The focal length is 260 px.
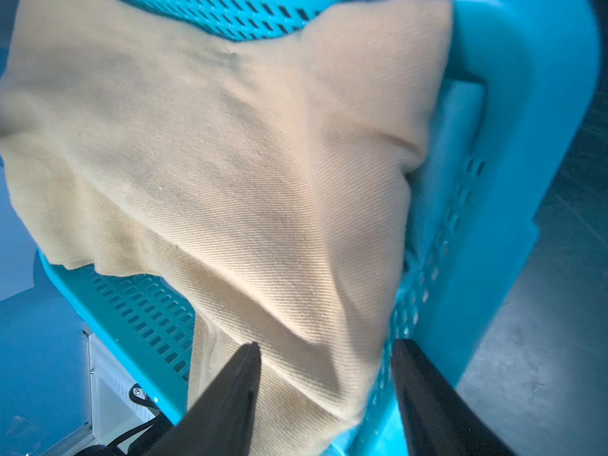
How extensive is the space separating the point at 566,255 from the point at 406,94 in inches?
5.66

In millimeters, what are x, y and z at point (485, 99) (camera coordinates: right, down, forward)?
(72, -47, 95)

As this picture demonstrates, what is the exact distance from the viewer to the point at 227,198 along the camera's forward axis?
0.15 m

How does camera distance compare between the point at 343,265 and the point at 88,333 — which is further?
the point at 88,333

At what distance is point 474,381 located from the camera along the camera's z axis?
18.1 centimetres

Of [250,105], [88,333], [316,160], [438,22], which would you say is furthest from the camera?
[88,333]

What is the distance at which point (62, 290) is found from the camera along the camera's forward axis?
0.835 ft

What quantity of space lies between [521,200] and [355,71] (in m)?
0.07

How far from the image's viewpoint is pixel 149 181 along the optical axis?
0.17m

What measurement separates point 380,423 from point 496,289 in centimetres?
7.6

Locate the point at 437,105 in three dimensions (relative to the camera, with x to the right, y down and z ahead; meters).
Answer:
(0.057, -0.049, 0.104)

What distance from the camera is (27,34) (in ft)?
0.66

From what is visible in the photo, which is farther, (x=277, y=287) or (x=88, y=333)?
(x=88, y=333)

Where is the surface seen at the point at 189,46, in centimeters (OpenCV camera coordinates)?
(-7.5, -11.3, 17.2)

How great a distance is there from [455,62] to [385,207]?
61 mm

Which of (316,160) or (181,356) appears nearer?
(316,160)

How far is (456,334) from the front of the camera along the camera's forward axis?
3.53 inches

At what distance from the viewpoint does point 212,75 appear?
6.50 inches

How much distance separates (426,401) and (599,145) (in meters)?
0.17

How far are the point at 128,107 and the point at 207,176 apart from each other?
8.1 centimetres

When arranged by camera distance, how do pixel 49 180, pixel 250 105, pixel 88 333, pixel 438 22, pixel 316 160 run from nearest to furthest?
pixel 438 22 → pixel 316 160 → pixel 250 105 → pixel 49 180 → pixel 88 333

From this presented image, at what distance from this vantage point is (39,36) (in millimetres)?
201

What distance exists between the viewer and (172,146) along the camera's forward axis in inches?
6.57
